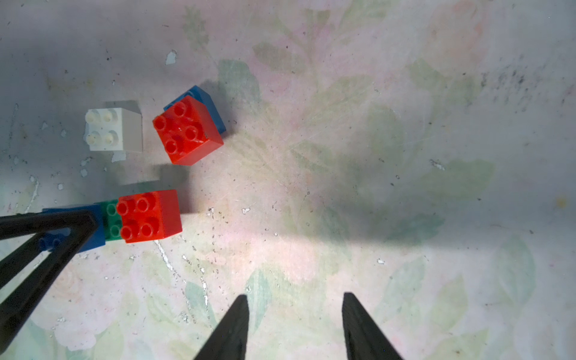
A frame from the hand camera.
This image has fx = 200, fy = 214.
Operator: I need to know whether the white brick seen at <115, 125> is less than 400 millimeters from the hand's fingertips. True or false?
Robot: True.
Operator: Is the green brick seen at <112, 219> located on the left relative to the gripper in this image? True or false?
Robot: True.
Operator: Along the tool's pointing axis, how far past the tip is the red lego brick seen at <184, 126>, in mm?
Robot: ~74 millimeters.
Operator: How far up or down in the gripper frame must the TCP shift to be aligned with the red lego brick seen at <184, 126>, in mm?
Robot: 60 millimeters up.
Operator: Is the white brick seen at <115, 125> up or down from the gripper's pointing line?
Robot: Up.
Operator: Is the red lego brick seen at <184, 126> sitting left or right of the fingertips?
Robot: Left.
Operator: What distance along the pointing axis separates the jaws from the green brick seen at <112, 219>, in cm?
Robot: ~6.1 centimeters.
